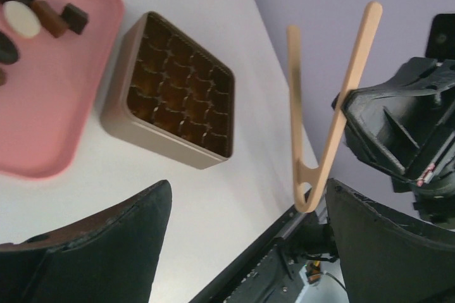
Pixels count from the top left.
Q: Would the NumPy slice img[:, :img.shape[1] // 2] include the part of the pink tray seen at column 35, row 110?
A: yes
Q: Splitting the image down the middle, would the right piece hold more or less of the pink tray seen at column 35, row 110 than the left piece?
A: less
